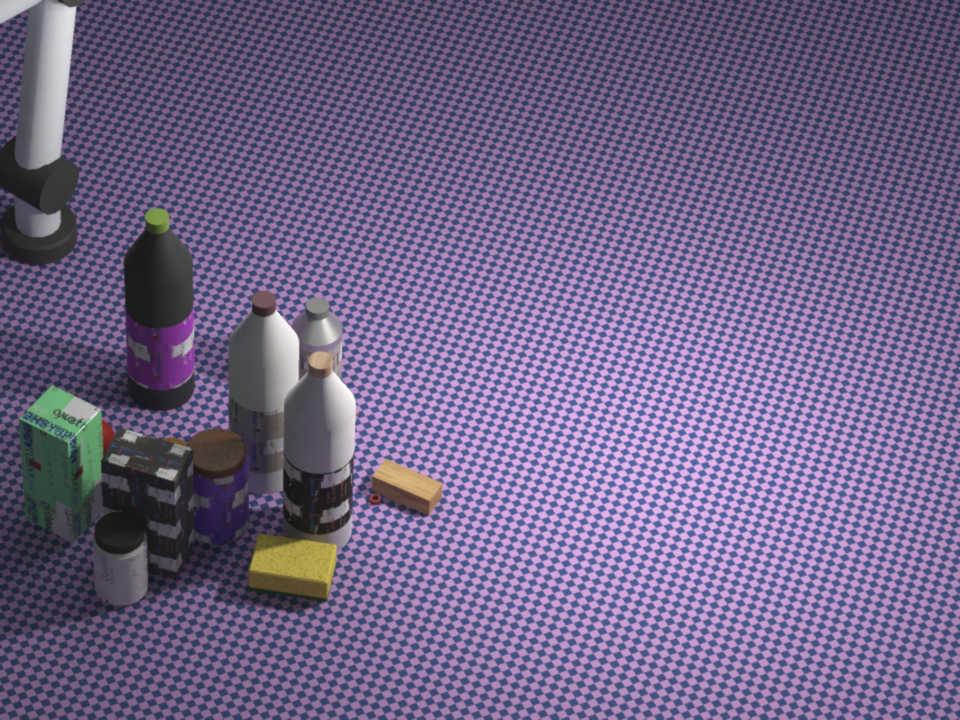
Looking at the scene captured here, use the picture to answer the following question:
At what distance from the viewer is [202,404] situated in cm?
462.6

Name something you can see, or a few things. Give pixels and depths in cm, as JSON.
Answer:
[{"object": "jar", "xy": [120, 558], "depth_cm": 431.1}]

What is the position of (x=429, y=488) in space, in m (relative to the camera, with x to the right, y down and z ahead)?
(-0.065, 0.165, 4.504)

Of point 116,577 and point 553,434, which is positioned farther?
point 553,434

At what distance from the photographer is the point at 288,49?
512.5 cm

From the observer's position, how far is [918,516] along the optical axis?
454.9 cm

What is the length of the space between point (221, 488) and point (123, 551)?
15.5cm

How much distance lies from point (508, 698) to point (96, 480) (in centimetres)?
59.4

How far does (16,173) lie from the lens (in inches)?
185.17

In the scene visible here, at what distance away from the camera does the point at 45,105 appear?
15.200 feet

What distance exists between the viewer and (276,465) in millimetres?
4488

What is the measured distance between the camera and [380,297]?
4.78 m

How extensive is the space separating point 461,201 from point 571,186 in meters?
0.16

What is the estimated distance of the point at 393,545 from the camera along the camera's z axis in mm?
4471

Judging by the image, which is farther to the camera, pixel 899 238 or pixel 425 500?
pixel 899 238

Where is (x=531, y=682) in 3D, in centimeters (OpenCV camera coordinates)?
(6.3, 39.7, 432.8)

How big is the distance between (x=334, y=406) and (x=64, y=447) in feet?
1.12

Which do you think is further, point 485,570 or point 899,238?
point 899,238
